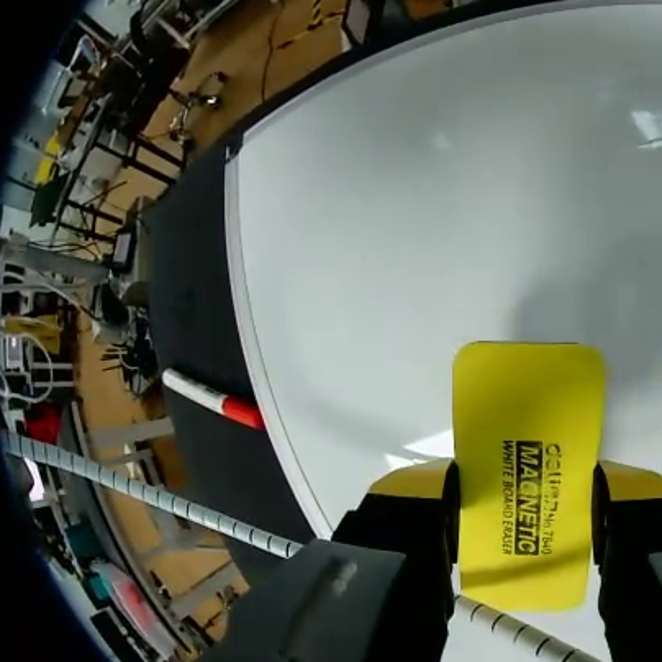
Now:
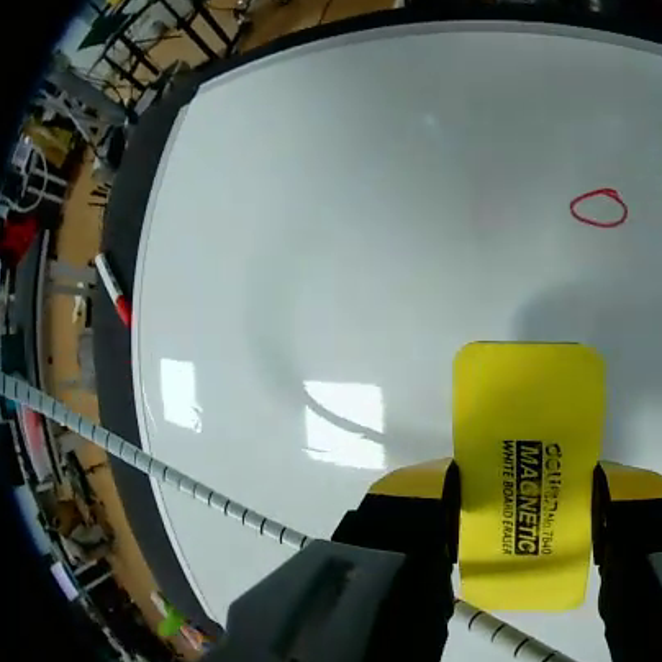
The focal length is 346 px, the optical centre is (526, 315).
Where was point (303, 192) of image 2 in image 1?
[501, 163]
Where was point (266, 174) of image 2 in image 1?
[432, 163]
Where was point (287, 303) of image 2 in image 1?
[544, 269]
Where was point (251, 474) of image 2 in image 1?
hidden
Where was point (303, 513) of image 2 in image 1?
hidden
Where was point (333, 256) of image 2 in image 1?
[576, 206]
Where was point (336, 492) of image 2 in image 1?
out of view
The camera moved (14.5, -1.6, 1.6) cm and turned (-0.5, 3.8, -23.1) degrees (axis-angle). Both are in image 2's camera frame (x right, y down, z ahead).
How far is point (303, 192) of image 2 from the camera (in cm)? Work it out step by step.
Same point in image 1: (501, 163)
Lens distortion: too large to triangulate
Depth by eye ~ 17.0 cm
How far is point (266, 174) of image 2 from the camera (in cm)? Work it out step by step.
Same point in image 1: (432, 163)
Lens distortion: too large to triangulate
Depth by eye ~ 16.8 cm
